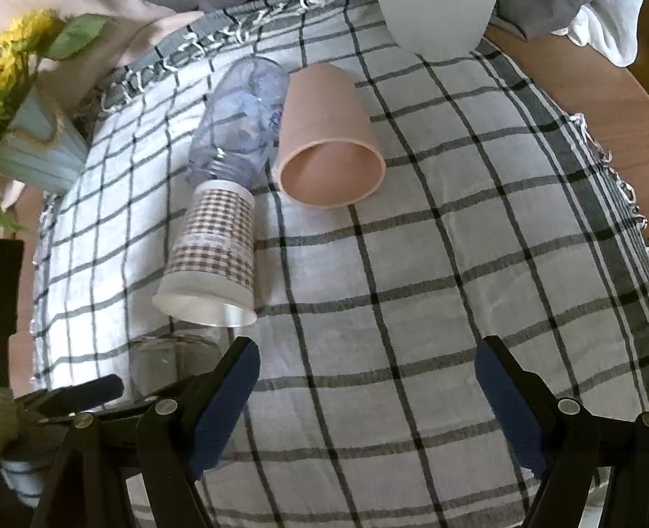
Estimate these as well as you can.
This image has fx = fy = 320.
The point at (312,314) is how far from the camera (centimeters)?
22.8
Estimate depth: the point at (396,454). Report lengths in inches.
7.3
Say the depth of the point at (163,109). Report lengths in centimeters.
35.7
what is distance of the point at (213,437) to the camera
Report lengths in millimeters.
77
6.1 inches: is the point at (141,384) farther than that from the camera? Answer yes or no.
Yes
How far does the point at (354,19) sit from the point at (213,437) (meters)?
0.440
